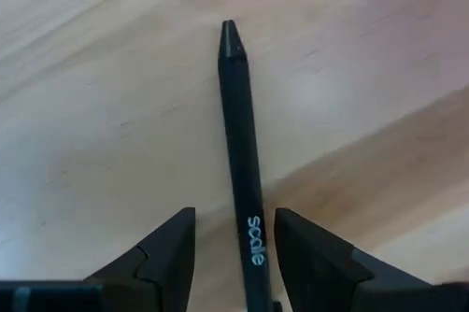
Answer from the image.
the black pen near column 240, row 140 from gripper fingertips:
1.2 inches
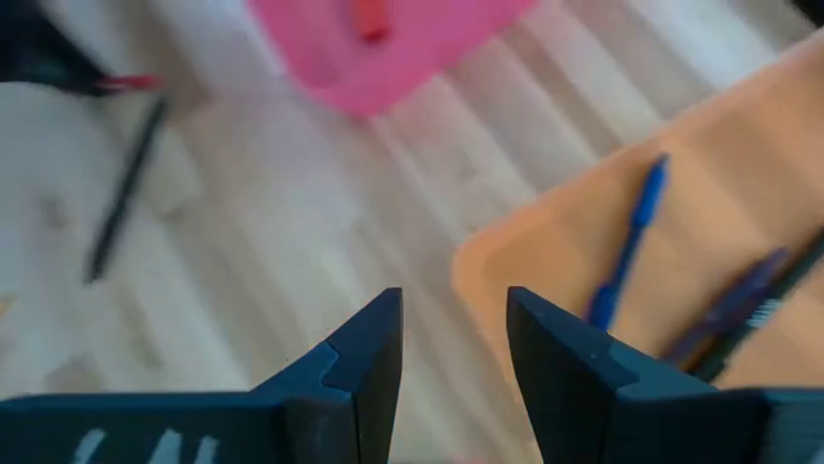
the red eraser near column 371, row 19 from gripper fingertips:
9.3 inches
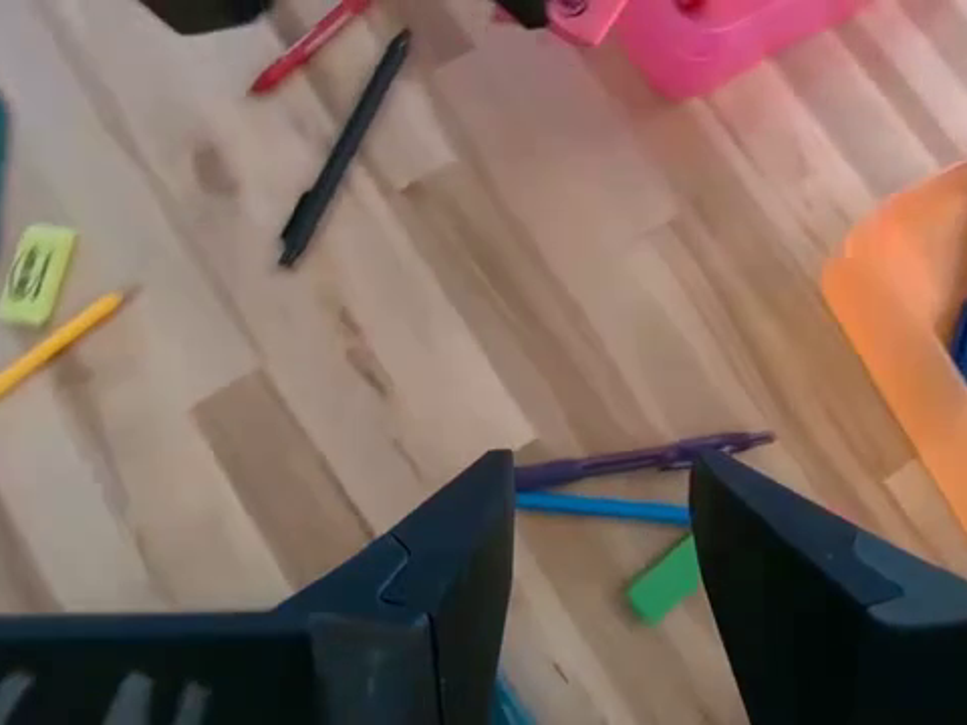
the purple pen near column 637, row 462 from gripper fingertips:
8.3 inches
